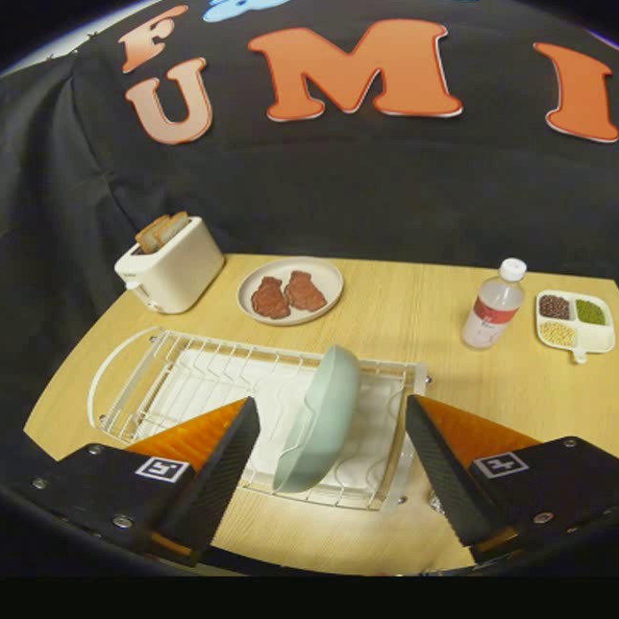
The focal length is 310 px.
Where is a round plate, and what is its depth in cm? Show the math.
Location: (324, 274)
Opposite edges: (239, 301), (343, 280)
Size in the image = √((343 - 239)² + (301 - 280)²) = 106 px
Actual size ≈ 19.7 cm
Distance from the camera = focal length × actual size / size in the image = 310 × 19.7 / 106 = 57.6 cm
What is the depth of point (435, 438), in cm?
10.0
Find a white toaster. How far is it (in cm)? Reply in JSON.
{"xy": [170, 274], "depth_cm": 52.8}
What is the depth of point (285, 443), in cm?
35.5
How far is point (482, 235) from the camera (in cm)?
51.2
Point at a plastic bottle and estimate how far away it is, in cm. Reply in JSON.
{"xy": [499, 300], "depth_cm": 33.3}
